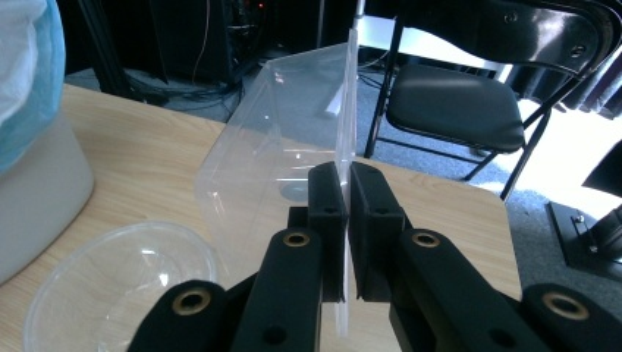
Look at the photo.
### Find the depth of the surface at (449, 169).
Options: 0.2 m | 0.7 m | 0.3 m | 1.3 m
1.3 m

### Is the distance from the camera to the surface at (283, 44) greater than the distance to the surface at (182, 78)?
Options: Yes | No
Yes

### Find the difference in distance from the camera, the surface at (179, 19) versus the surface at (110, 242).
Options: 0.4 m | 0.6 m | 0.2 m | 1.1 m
1.1 m

